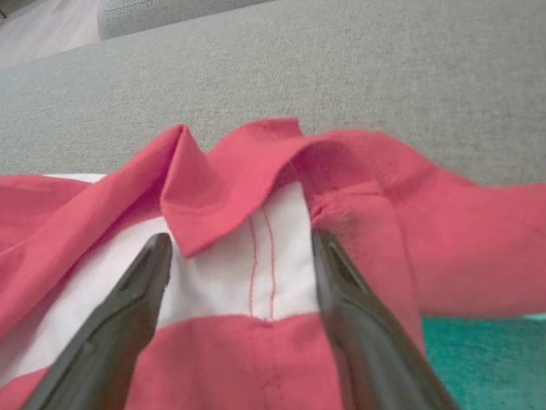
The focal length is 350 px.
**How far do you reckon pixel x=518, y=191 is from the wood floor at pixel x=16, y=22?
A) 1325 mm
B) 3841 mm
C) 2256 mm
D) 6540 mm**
C) 2256 mm

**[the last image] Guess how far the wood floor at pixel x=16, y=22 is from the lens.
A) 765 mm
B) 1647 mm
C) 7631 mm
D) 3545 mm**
B) 1647 mm

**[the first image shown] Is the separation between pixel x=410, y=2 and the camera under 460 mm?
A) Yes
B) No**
A) Yes

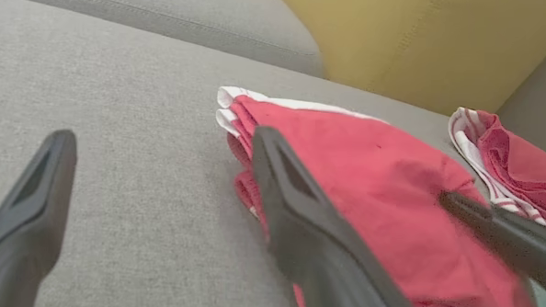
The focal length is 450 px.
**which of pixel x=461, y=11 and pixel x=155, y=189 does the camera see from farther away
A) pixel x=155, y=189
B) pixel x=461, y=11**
B) pixel x=461, y=11

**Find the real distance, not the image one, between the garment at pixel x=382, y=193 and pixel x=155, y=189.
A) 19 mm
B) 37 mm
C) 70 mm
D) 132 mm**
D) 132 mm

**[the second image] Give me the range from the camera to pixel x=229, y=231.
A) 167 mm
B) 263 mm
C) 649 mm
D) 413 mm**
B) 263 mm

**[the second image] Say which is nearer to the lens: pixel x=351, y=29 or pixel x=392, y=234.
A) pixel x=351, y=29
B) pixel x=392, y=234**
B) pixel x=392, y=234

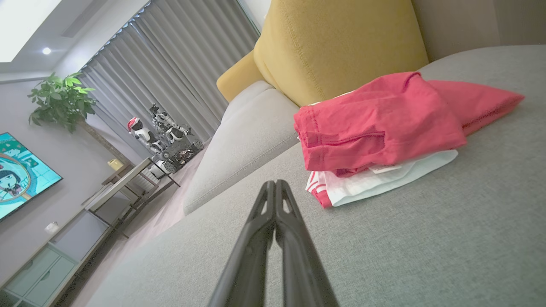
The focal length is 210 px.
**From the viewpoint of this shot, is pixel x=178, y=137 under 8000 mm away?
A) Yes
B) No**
A) Yes

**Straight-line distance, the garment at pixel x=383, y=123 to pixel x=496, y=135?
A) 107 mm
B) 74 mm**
A) 107 mm

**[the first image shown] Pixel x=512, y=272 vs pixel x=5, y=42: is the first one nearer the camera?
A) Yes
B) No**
A) Yes

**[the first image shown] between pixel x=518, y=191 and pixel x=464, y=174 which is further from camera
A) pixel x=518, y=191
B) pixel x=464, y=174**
B) pixel x=464, y=174

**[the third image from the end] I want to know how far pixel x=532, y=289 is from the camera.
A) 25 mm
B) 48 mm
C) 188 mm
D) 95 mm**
D) 95 mm

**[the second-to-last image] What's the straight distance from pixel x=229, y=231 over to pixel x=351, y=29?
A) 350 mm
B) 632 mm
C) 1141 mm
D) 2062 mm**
B) 632 mm

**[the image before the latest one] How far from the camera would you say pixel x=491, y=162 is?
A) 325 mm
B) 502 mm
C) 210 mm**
B) 502 mm

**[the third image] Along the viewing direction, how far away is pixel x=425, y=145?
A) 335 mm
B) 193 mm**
B) 193 mm

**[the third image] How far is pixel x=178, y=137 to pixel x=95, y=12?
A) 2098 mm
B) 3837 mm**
A) 2098 mm

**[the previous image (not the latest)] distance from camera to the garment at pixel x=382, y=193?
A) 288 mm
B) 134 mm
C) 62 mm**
A) 288 mm

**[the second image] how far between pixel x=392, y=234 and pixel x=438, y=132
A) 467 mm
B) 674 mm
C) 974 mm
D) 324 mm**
D) 324 mm

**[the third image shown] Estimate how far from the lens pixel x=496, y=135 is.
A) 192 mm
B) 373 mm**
A) 192 mm

